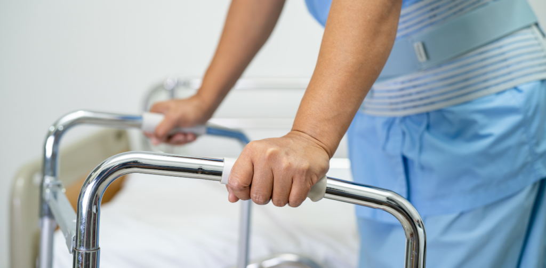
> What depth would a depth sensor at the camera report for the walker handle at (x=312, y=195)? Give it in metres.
0.642 m or so.
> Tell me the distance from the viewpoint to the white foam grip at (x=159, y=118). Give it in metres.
1.036 m, roughly.
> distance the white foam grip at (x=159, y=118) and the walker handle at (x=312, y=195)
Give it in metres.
Estimated: 0.467 m.
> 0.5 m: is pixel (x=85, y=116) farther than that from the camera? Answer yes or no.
yes
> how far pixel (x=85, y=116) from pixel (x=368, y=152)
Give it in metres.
approx 0.470 m
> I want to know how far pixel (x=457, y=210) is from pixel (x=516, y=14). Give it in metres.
Around 0.293 m, point to point.
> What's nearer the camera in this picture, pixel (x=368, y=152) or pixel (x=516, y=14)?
Pixel (x=516, y=14) is closer.
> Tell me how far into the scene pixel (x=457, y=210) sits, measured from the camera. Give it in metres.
0.886 m or so.
